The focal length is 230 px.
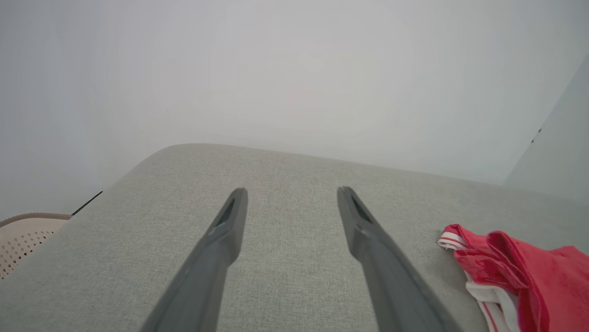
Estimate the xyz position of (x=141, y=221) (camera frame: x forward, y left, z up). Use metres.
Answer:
(0.268, 0.180, -0.073)

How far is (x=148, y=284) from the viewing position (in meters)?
0.20

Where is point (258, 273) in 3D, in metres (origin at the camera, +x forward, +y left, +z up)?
(0.222, 0.033, -0.111)

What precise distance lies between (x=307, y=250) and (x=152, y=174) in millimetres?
270

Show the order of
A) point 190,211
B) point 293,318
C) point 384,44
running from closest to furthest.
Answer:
1. point 293,318
2. point 190,211
3. point 384,44

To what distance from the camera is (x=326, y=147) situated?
1.980 feet

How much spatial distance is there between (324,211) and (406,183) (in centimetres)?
16.1

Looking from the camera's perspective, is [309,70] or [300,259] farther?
[309,70]

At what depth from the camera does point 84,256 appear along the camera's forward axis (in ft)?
0.73

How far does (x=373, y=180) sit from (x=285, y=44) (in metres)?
0.34

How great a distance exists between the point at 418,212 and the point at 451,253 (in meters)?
0.06

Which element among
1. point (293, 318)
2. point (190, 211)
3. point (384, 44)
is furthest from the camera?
point (384, 44)

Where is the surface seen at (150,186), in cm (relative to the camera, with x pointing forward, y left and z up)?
(32.7, 20.6, -3.8)

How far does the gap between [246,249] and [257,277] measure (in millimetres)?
34

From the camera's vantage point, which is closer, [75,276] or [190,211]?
[75,276]

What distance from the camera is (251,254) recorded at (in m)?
0.24

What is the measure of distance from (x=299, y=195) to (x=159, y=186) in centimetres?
20.4

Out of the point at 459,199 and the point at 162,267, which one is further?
the point at 459,199

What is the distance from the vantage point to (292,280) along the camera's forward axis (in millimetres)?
219

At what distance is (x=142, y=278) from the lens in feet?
0.69

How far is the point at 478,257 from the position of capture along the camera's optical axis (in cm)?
21.5

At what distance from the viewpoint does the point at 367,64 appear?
507 millimetres

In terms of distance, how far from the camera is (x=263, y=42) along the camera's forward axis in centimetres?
49.1
